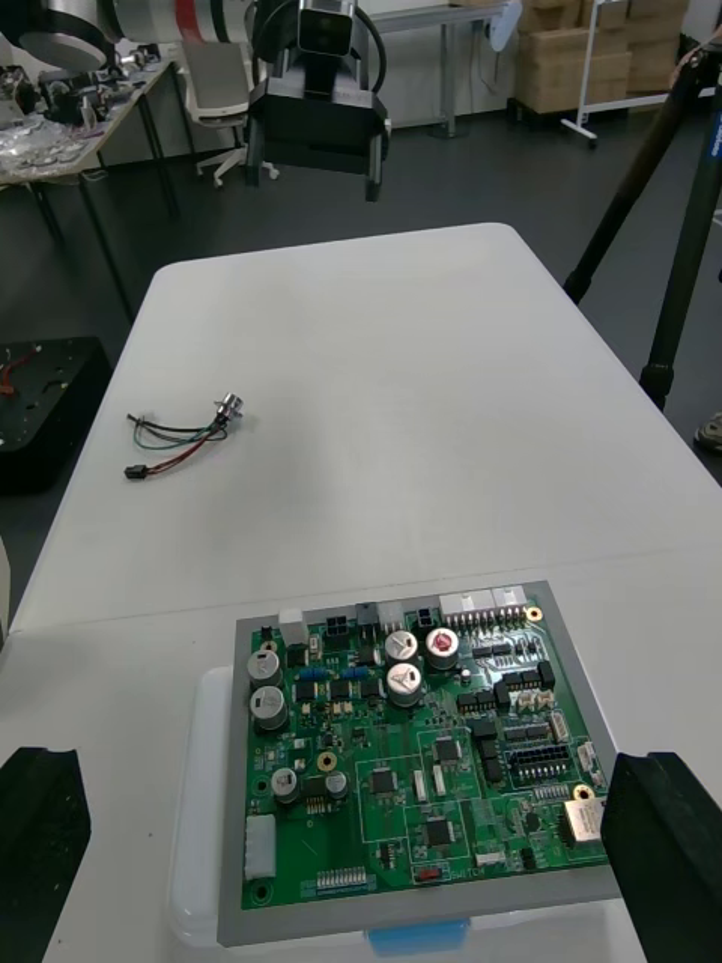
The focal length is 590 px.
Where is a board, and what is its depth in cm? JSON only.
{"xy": [500, 757], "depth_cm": 28.9}
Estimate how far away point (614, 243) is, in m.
2.96
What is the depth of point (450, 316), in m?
0.94
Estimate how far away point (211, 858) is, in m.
0.30
